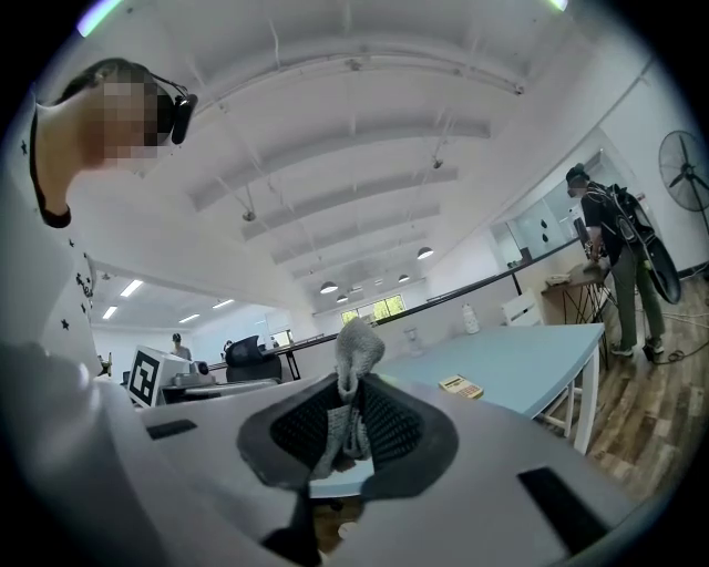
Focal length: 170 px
What's the 3D distance the grey cloth @ (358, 353) to the surface at (393, 152)? Answer in a sentence. That's roughly 3.74 m.
What's the 3D distance the surface at (419, 228) to the surface at (215, 218)? Answer in a sentence. That's roughly 5.75 m.
What's the 3D distance the surface at (465, 196) to the surface at (434, 165)? Answer in a sentence. That's roughly 2.34 m.
What's the 3D distance the surface at (448, 162) to the surface at (270, 157)? Answer in a sentence. That's roughly 3.74 m.
